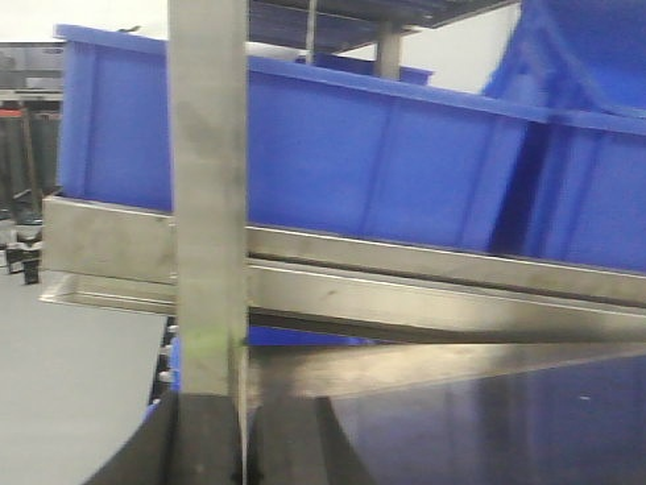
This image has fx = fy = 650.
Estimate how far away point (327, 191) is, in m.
0.653
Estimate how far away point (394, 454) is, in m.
0.406
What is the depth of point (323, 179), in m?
0.650
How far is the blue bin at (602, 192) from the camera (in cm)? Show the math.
Actual span: about 15.0 cm
Opposite edges: (593, 264), (612, 116)
Span in the image = sqrt((612 - 593)^2 + (264 - 116)^2) = 149 px
Depth = focal length * actual span / span in the image = 650 * 15.0 / 149 = 65.4 cm
